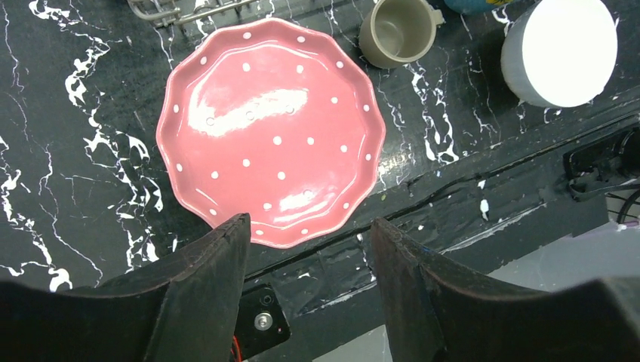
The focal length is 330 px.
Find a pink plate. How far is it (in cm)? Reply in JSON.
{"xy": [269, 135], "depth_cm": 29.4}
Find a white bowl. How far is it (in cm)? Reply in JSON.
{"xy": [561, 43], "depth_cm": 33.0}
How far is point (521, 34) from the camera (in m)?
0.32
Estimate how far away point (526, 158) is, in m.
0.42
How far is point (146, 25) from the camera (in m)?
0.31
